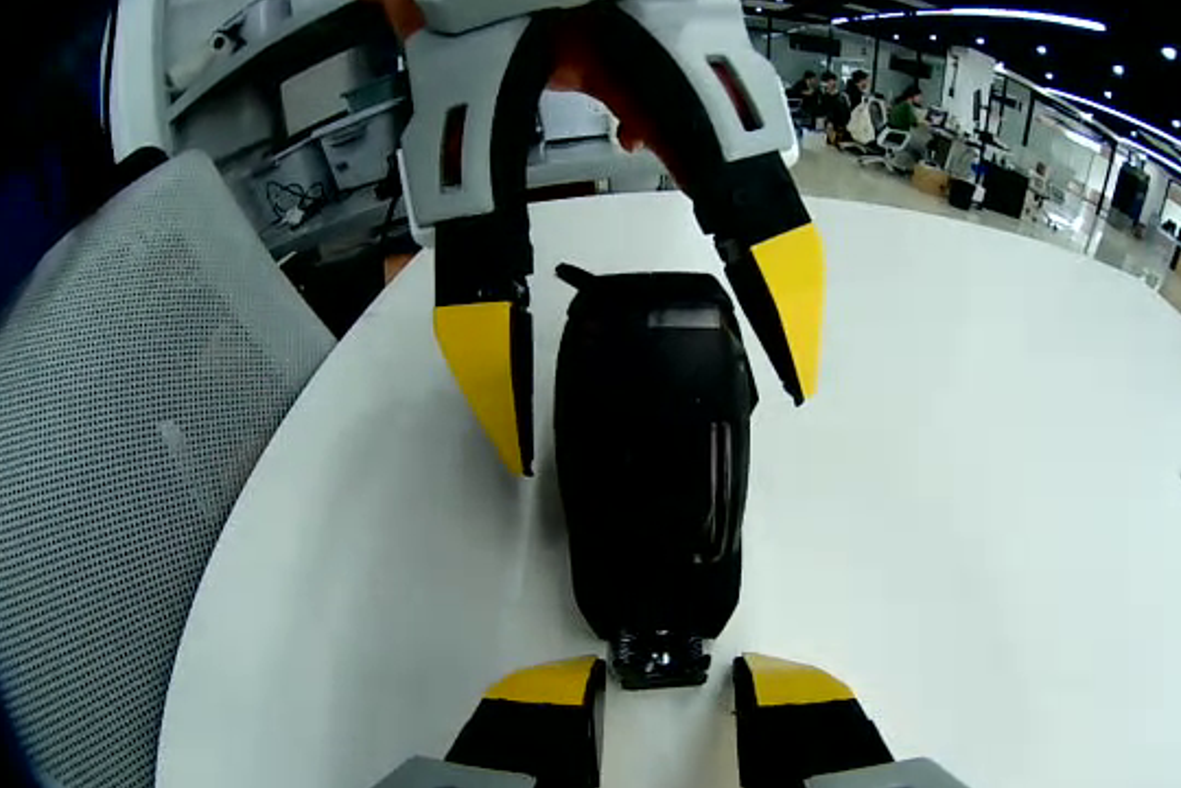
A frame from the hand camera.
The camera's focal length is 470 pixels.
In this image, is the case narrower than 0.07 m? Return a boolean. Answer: true
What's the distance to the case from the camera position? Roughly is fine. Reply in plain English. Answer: The case lies at roughly 0.10 m from the camera.
